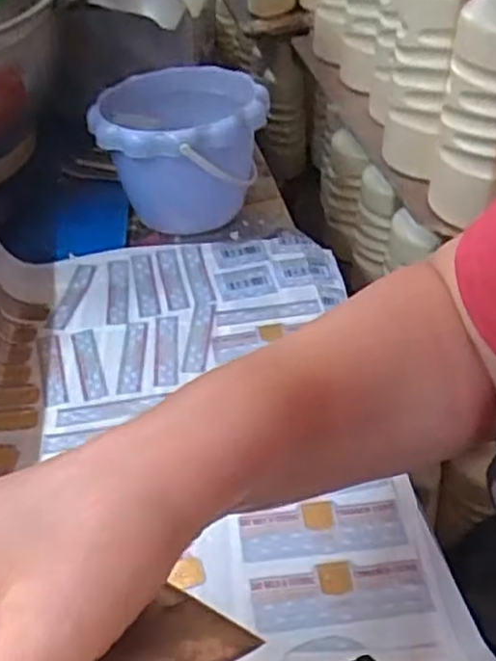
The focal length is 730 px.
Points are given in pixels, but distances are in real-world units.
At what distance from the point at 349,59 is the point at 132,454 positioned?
854mm

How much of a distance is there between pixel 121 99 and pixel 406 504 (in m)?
0.48

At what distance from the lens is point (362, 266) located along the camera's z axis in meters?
1.09

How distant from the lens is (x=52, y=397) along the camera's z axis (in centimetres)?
53.5

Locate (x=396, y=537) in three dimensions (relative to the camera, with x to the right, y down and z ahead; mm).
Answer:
(86, 121, 426)

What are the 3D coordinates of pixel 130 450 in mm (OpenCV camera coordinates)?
(-36, 37, 224)

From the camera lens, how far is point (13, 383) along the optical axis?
551mm

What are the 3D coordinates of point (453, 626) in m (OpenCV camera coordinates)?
(0.106, 0.154, 0.378)

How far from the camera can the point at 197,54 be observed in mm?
1307

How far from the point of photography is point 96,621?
190 mm

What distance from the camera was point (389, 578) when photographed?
0.41 m

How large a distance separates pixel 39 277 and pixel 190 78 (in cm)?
24.8

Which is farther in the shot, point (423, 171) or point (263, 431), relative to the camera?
point (423, 171)

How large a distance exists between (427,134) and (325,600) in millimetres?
486

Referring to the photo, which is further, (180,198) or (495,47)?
(180,198)

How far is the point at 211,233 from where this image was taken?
71.5cm

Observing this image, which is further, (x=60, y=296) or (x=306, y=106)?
(x=306, y=106)

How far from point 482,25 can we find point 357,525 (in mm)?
405

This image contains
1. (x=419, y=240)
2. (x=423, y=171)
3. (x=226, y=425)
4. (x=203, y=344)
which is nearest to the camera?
(x=226, y=425)

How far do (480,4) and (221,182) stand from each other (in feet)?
0.81

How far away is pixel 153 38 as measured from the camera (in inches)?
36.49

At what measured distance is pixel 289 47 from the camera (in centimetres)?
126.0

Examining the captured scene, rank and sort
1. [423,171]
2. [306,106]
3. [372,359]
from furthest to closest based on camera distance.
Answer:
[306,106] → [423,171] → [372,359]
